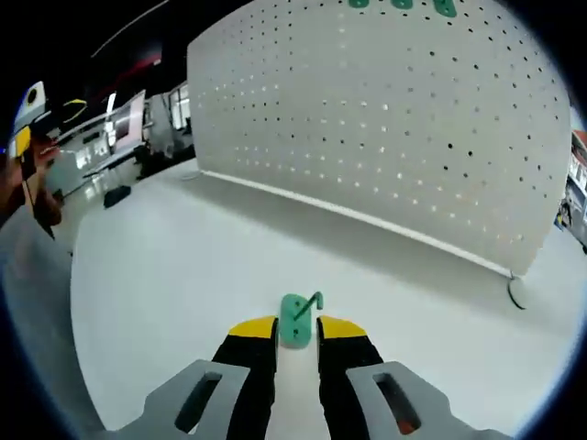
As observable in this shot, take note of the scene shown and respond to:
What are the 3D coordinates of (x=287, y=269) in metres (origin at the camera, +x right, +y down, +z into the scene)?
(-0.009, 0.042, 0.187)

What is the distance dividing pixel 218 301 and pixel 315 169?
20.6 centimetres

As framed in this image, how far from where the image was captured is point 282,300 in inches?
5.83

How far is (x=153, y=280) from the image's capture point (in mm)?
166

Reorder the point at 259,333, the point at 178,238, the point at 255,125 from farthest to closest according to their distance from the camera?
the point at 255,125
the point at 178,238
the point at 259,333

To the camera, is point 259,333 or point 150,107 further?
point 150,107

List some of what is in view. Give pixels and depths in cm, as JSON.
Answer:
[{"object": "green hook assembly", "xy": [298, 316], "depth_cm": 13.4}, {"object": "upright perforated mounting plate", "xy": [394, 128], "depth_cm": 17.4}]

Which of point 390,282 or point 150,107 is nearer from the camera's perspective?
point 390,282

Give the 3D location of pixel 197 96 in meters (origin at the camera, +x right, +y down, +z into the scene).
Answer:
(-0.227, -0.298, 0.327)

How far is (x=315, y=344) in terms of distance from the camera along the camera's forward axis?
0.404 ft

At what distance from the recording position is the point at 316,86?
196 mm

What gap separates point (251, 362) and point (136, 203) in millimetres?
465

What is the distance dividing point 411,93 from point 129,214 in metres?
0.502

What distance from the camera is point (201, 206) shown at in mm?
301

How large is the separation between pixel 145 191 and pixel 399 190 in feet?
1.838

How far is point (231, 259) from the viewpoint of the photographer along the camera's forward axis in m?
0.199

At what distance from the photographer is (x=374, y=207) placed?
239 millimetres

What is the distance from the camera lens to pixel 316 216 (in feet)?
0.874
